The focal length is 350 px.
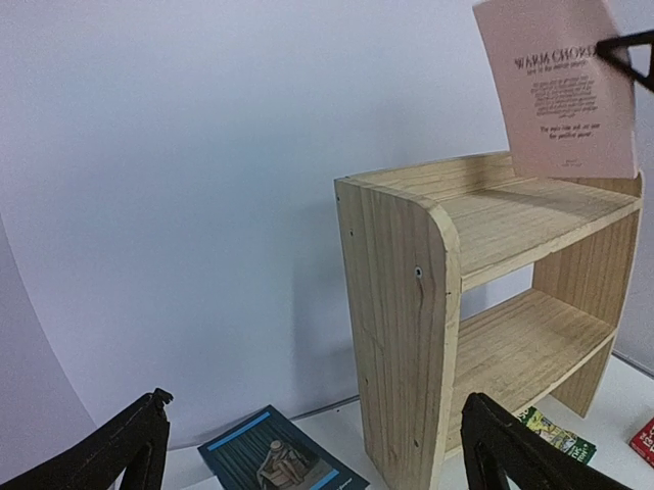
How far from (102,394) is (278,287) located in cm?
40.4

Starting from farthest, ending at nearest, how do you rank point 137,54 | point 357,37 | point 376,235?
point 357,37, point 137,54, point 376,235

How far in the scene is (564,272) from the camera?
1.648 feet

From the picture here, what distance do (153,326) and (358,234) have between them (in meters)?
0.392

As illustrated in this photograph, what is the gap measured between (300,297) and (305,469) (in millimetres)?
300

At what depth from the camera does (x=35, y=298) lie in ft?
1.470

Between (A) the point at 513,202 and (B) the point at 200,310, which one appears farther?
(B) the point at 200,310

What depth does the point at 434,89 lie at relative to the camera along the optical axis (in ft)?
1.959

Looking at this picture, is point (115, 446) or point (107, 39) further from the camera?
point (107, 39)

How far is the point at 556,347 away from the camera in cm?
41.3

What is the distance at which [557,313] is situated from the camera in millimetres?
487

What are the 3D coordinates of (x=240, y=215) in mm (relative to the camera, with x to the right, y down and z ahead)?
(-121, -38, 540)

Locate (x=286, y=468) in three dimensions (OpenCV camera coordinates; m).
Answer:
(-0.051, 0.379, 0.492)

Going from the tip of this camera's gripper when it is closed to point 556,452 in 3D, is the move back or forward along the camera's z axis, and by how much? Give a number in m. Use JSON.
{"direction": "back", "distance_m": 0.037}

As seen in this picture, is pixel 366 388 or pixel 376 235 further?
pixel 366 388

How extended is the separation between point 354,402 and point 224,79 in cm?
65.3

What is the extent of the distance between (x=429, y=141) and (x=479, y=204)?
0.875 ft

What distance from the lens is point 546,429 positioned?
45.6cm

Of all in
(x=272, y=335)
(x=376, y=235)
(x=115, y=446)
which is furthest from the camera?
(x=272, y=335)

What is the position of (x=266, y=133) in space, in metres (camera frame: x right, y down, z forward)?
(-0.080, -0.166, 0.522)

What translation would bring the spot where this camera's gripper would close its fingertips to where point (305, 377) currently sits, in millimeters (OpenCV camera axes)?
(-25, 220, 563)

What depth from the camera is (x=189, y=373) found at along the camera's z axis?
57.5cm

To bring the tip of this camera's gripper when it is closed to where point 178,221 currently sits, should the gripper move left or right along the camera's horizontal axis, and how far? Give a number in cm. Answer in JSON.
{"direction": "left", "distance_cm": 21.4}

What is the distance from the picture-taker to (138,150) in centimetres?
46.2

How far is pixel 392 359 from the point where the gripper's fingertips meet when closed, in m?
0.281

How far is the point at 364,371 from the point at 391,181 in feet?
0.834

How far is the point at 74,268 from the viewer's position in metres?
0.465
